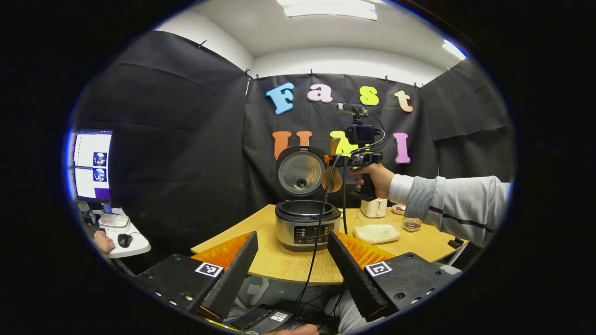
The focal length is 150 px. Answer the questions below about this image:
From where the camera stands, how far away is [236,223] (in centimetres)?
104.6

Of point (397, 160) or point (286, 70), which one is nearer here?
point (397, 160)

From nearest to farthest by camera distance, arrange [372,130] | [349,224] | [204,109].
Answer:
[372,130] → [349,224] → [204,109]

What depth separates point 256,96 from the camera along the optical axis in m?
1.193

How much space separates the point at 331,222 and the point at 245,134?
105.5 cm

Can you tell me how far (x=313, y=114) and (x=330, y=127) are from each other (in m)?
0.194

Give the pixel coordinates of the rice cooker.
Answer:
[307,225]

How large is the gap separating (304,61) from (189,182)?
1758 mm

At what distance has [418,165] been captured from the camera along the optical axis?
3.240 feet

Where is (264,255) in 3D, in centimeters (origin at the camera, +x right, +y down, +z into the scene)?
(-10.2, 30.6, 38.2)

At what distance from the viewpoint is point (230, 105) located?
3.318ft

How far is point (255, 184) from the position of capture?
3.876ft

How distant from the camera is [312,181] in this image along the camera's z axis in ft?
2.023

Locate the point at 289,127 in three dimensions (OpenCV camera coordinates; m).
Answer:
(-0.066, -0.388, 1.172)

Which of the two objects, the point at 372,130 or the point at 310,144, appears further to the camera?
the point at 310,144

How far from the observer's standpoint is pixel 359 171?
34.0 centimetres

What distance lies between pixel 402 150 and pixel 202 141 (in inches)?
59.93

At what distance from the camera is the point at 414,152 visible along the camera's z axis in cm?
100.2
